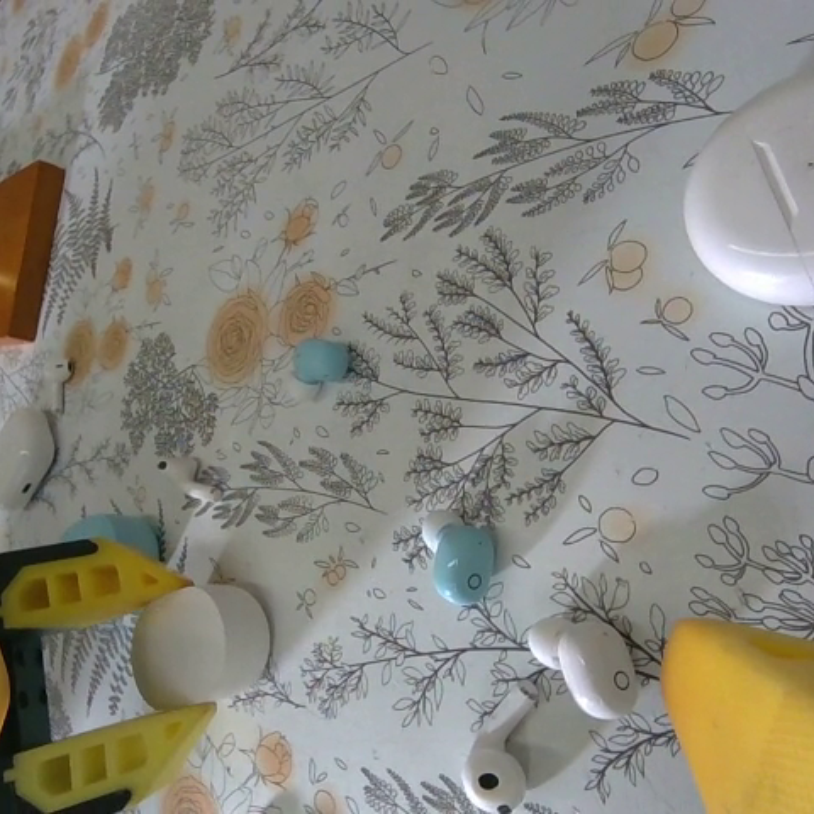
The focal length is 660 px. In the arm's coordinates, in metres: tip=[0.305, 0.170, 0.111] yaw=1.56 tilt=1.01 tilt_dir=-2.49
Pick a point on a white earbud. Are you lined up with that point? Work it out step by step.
White earbud: at (594, 665)
Going straight down, the gripper lands at: (592, 633)
Error right in the picture ≈ 0.000 m
Error up in the picture ≈ -0.007 m
Picture right, in the arm's axes = (cos(yaw), sin(yaw)) = (cos(1.56), sin(1.56)) = (0.011, 1.000)
Picture up, in the arm's axes = (-sin(yaw), cos(yaw)) = (-1.000, 0.011)
Move = error right × picture right + error up × picture up = 0.000 × (0.011, 1.000) + (-0.007) × (-1.000, 0.011) = (0.007, 0.000) m
New position = tip + move = (0.305, 0.170) + (0.007, 0.000) = (0.312, 0.170) m
Length of the move = √(0.007² + 0.000²) = 0.007 m
Lined up (within 0.02 m)? 0.007 < 0.02, so yes
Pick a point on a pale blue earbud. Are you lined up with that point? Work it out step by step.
Pale blue earbud: at (465, 563)
Going straight down, the gripper lands at: (592, 633)
Error right in the picture ≈ -0.031 m
Error up in the picture ≈ 0.018 m
Picture right, in the arm's axes = (cos(yaw), sin(yaw)) = (cos(1.56), sin(1.56)) = (0.011, 1.000)
Picture up, in the arm's axes = (-sin(yaw), cos(yaw)) = (-1.000, 0.011)
Move = error right × picture right + error up × picture up = -0.031 × (0.011, 1.000) + 0.018 × (-1.000, 0.011) = (-0.018, -0.031) m
New position = tip + move = (0.305, 0.170) + (-0.018, -0.031) = (0.287, 0.139) m
Length of the move = √((-0.018)² + (-0.031)²) = 0.036 m
Lined up (within 0.02 m)? 0.036 ≥ 0.02, so no
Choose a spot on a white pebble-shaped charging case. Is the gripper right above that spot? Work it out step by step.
White pebble-shaped charging case: at (200, 645)
Going straight down, the gripper lands at: (592, 633)
Error right in the picture ≈ -0.133 m
Error up in the picture ≈ -0.005 m
Picture right, in the arm's axes = (cos(yaw), sin(yaw)) = (cos(1.56), sin(1.56)) = (0.011, 1.000)
Picture up, in the arm's axes = (-sin(yaw), cos(yaw)) = (-1.000, 0.011)
Move = error right × picture right + error up × picture up = -0.133 × (0.011, 1.000) + (-0.005) × (-1.000, 0.011) = (0.004, -0.133) m
New position = tip + move = (0.305, 0.170) + (0.004, -0.133) = (0.309, 0.037) m
Length of the move = √(0.004² + (-0.133)²) = 0.133 m
Lined up (within 0.02 m)? 0.133 ≥ 0.02, so no
